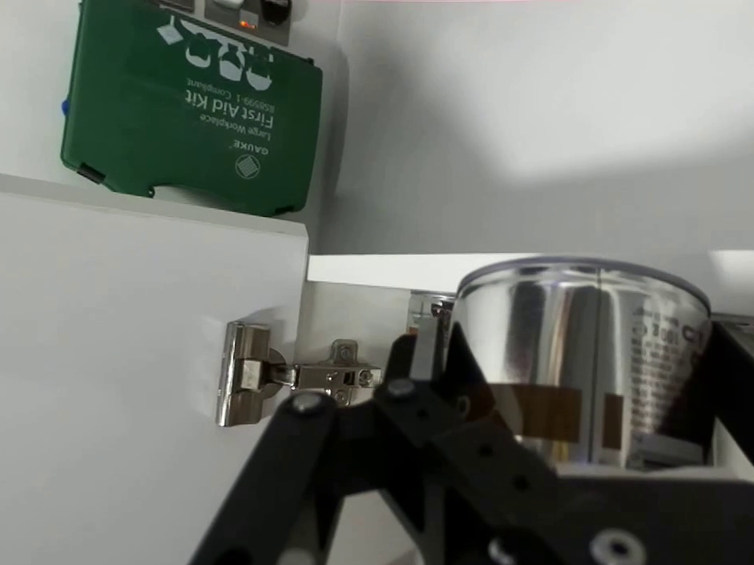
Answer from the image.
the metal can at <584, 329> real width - 5.6 cm
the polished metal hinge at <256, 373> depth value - 35.6 cm
